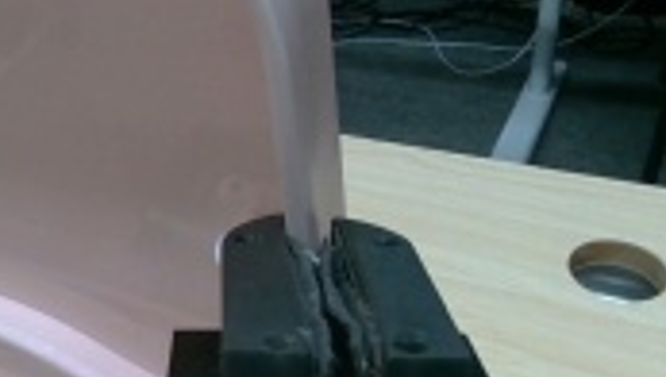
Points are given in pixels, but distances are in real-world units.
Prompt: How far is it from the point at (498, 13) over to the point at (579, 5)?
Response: Around 31.0 centimetres.

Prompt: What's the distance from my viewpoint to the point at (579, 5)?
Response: Around 189.0 centimetres.

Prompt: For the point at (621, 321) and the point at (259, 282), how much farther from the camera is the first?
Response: Around 33.3 centimetres.

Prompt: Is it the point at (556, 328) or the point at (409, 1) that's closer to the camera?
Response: The point at (556, 328).

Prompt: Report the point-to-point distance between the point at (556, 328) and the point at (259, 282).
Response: Around 35.5 centimetres.

